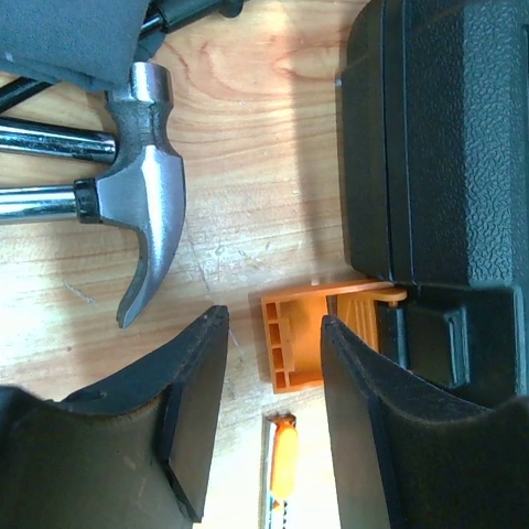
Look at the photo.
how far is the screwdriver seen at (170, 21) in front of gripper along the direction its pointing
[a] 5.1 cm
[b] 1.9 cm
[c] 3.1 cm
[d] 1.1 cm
[a] 5.1 cm
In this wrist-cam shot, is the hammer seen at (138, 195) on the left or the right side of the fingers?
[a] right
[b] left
[b] left
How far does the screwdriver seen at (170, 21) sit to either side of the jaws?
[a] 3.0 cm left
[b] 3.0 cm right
[a] 3.0 cm left
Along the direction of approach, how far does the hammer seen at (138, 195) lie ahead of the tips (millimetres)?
8 mm
